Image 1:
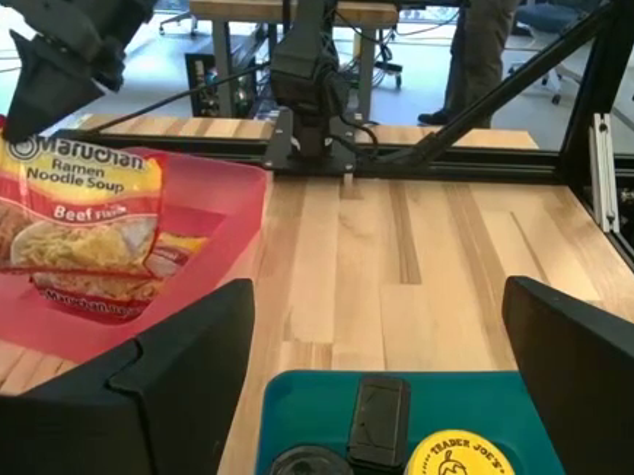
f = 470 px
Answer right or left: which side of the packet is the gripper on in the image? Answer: right
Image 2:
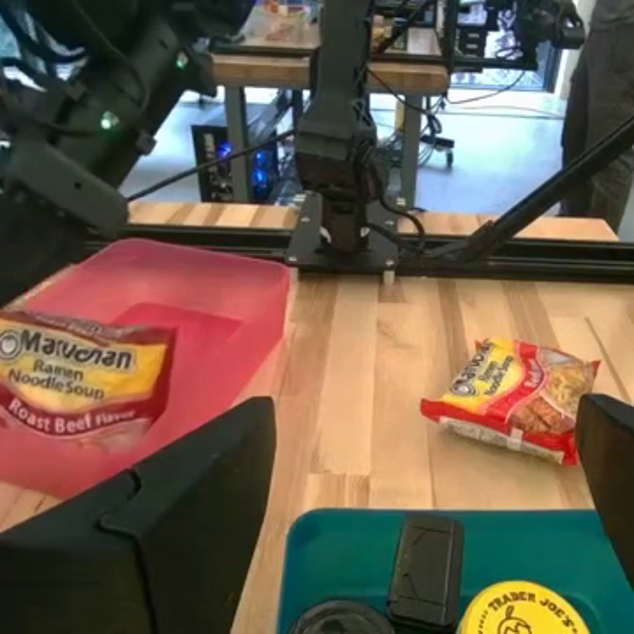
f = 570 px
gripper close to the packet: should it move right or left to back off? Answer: left
